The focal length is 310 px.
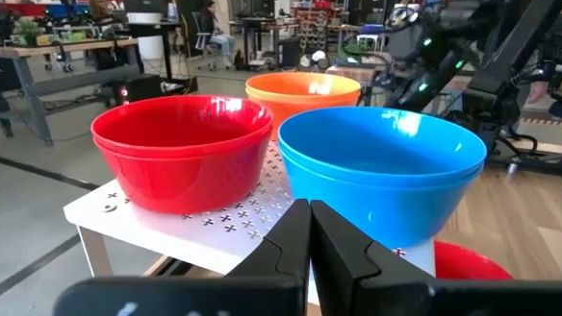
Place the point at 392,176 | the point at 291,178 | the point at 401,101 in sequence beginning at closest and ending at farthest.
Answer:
the point at 392,176 < the point at 291,178 < the point at 401,101

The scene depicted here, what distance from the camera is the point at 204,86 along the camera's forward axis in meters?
4.036

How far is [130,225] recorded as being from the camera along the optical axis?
20.2 centimetres

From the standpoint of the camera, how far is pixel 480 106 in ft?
1.943

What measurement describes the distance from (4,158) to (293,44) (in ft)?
13.121

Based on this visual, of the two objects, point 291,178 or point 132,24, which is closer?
point 291,178

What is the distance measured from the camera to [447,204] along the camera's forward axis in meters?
0.159

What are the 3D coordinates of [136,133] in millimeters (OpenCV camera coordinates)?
(-113, -19, 244)

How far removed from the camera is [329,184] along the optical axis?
15.5 centimetres

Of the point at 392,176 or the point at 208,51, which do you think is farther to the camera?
the point at 208,51

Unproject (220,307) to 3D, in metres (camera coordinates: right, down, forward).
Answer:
(-0.007, 0.017, 0.035)

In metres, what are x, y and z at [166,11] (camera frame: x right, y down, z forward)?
(-1.448, -1.855, 3.950)

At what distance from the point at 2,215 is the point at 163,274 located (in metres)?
2.098

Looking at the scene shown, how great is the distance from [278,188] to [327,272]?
16.6cm

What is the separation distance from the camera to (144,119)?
0.823 ft

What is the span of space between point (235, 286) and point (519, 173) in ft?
2.420

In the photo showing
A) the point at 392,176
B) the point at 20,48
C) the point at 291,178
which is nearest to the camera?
the point at 392,176

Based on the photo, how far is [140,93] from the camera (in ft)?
10.332

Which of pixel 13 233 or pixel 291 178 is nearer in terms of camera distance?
pixel 291 178

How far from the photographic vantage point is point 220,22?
4.958 m

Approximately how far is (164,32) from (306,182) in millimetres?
4167

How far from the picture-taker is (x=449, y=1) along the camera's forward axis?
0.479 metres

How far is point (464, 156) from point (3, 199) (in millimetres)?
2590
